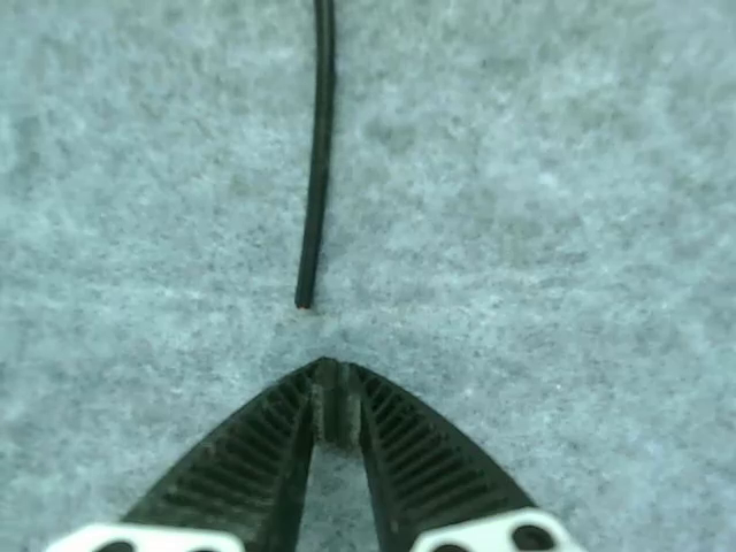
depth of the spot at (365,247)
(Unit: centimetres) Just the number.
13.9
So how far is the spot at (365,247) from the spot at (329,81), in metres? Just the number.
0.043
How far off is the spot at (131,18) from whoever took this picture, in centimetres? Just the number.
12.7
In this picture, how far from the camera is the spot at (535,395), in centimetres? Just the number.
13.8
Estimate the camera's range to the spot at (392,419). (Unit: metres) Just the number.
0.108
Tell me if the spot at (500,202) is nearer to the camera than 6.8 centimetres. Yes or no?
no
